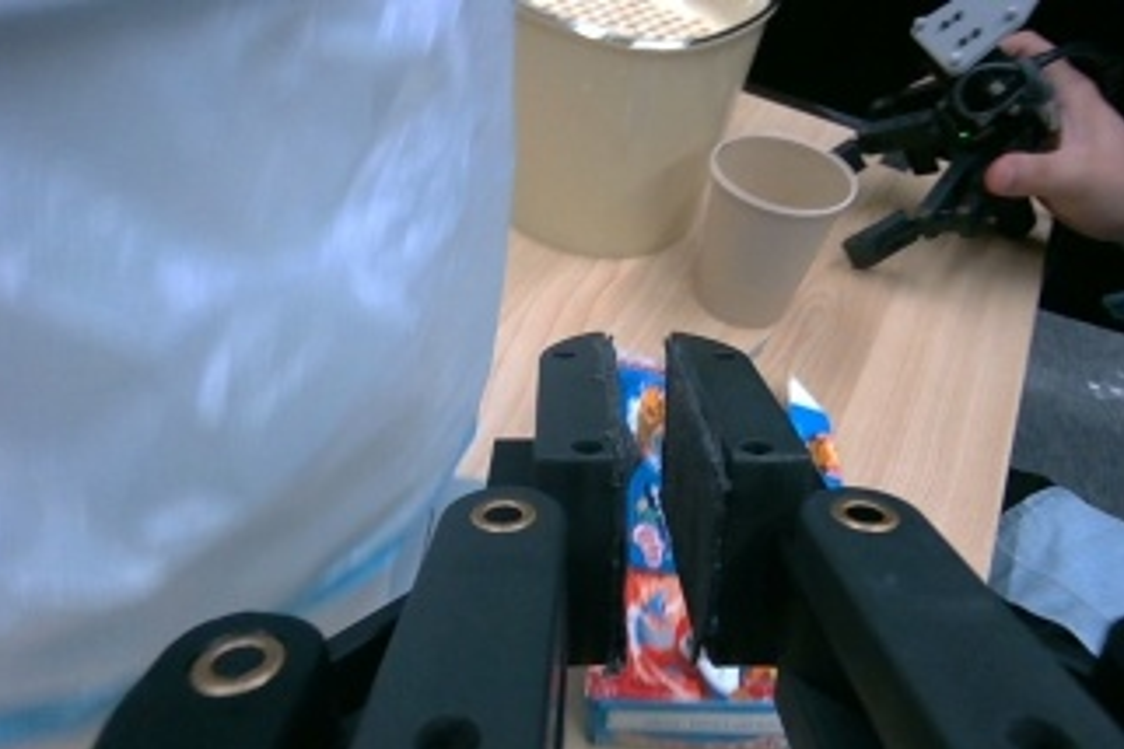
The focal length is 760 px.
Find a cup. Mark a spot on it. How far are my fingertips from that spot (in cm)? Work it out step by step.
Where the fingertips would meet: pixel (618, 387), depth ≈ 10.8 cm
Cup: pixel (782, 187), depth ≈ 41.5 cm
Forward = object depth − fingertip depth = 41.5 − 10.8 = 30.7 cm
Right of the fingertips ≈ 10.3 cm
Down from the fingertips ≈ -12.3 cm
Straight-line distance = √(forward² + right² + down²) = √(30.7² + 10.3² + (-12.3)²) = 34.6 cm
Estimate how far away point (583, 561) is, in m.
0.086
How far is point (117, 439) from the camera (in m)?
0.090
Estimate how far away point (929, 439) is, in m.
0.381
